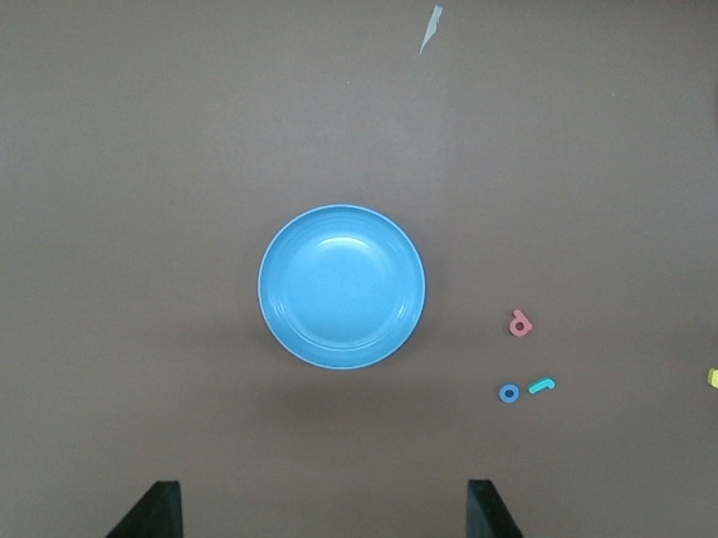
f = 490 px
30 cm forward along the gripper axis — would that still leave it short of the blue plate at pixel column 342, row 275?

Yes

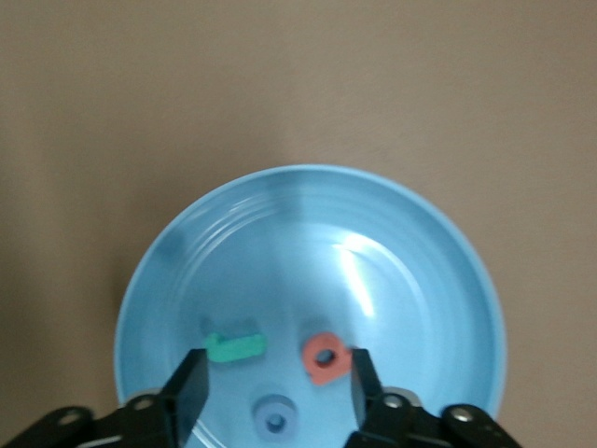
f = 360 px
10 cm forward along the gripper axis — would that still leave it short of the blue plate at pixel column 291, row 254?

No

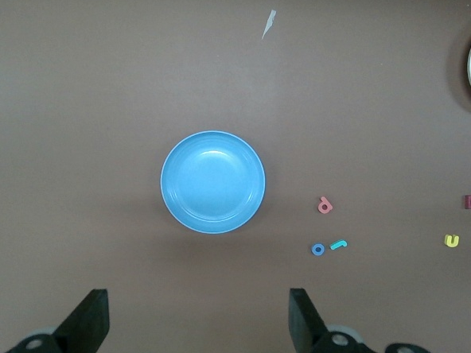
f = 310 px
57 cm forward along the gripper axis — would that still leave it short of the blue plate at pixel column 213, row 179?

No

